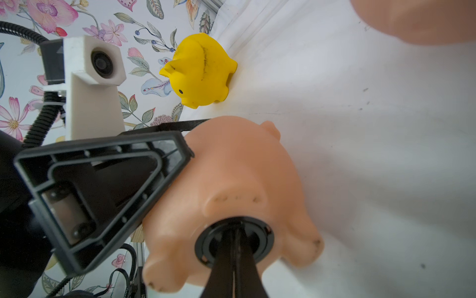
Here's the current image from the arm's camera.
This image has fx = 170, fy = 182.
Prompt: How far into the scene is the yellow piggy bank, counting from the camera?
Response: ~25.5 centimeters.

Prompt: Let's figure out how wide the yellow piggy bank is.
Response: ~10.3 centimeters.

